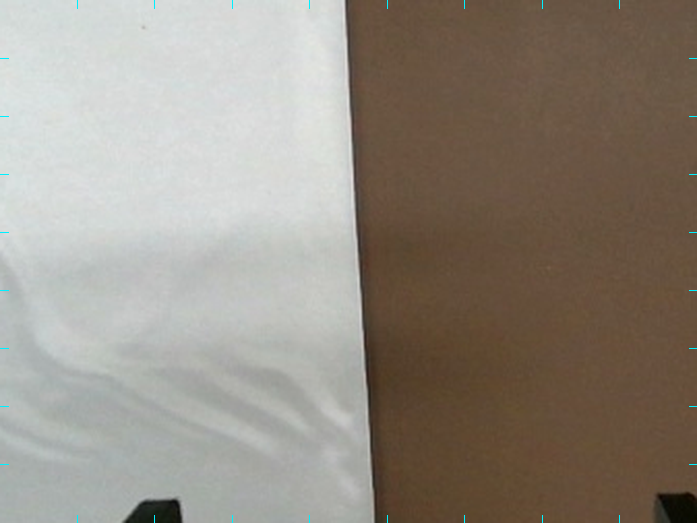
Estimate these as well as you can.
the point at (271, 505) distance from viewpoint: 63.4 centimeters
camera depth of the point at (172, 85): 60.0 centimeters
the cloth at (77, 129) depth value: 61.8 centimeters
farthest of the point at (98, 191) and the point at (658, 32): the point at (98, 191)
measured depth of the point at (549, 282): 57.3 centimeters
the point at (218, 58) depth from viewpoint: 59.1 centimeters
